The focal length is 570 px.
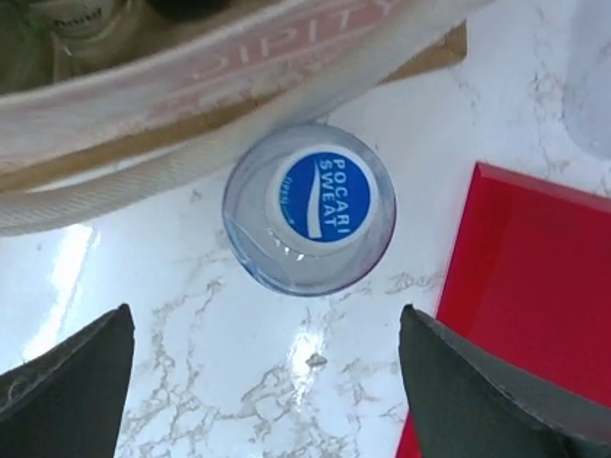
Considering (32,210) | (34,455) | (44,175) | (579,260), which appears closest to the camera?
(34,455)

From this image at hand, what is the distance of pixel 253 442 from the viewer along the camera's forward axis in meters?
0.352

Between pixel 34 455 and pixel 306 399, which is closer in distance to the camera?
pixel 34 455

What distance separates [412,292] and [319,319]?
61 mm

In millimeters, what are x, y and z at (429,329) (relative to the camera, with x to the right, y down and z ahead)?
(27, 22, 126)

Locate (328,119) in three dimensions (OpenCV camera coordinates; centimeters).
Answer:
(1.4, -6.9, 36.3)

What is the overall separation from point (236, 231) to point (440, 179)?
0.207 metres

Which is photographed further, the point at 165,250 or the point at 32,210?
the point at 165,250

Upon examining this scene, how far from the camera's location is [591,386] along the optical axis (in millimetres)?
366

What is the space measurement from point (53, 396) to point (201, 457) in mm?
283

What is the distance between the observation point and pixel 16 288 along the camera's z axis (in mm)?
344

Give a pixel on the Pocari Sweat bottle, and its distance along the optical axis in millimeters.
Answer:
[309, 207], 153 millimeters

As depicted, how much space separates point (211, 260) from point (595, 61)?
0.914ft

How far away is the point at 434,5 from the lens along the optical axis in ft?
0.510

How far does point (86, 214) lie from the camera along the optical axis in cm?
22.1

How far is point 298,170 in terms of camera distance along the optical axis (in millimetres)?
153

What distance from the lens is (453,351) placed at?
11.1cm

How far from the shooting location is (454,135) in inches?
14.55
